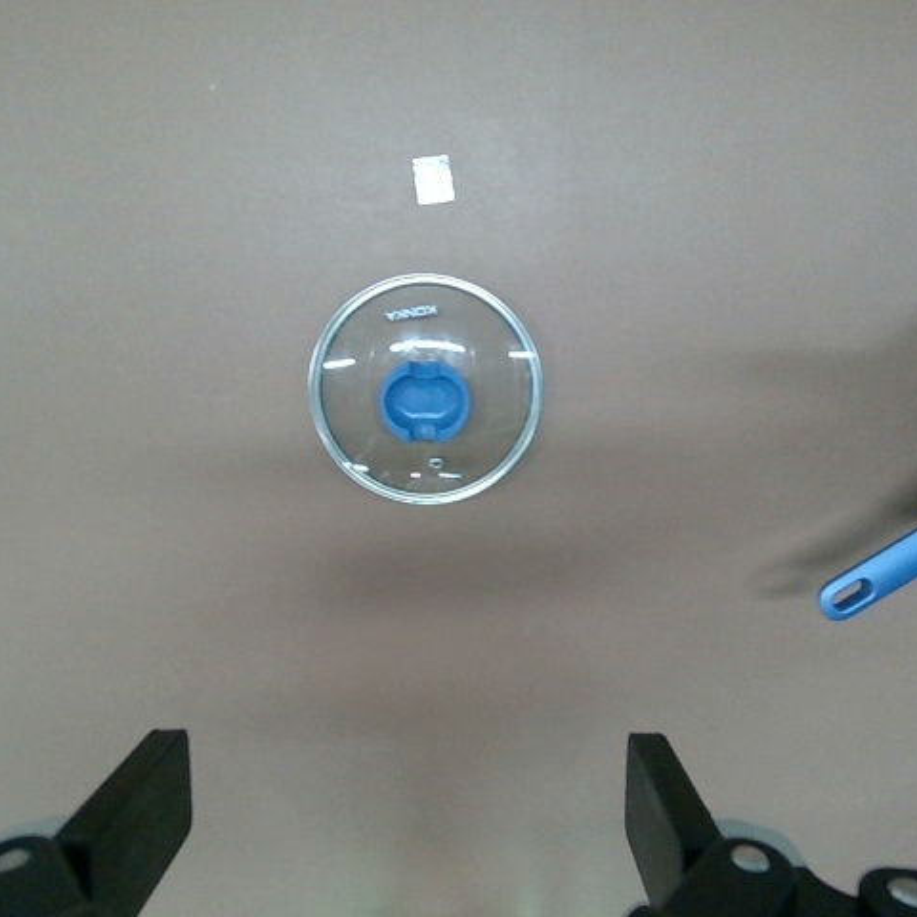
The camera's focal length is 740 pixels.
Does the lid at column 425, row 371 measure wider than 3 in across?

yes

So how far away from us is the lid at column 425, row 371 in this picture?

I'd estimate 49.8 cm.

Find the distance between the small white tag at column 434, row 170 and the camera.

Looks like 51.5 cm.

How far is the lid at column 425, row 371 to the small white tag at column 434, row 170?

That's roughly 14.4 cm.

